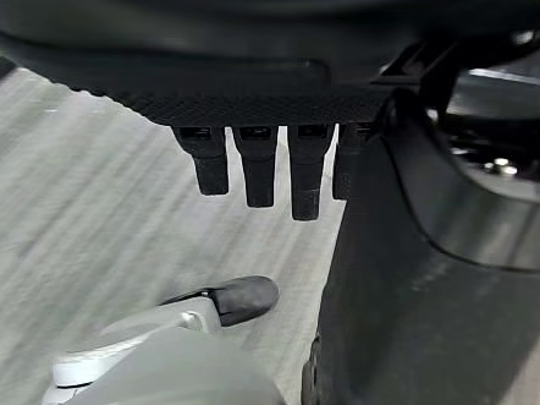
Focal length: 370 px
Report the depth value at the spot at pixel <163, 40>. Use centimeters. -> 5.3 cm.
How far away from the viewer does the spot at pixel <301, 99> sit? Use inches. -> 3.0 in.
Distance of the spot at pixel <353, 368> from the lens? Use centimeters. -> 8.1 cm.
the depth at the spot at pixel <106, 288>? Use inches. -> 22.3 in.
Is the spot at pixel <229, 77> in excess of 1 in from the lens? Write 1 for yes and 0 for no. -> 1
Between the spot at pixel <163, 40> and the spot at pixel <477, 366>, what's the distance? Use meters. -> 0.077 m.
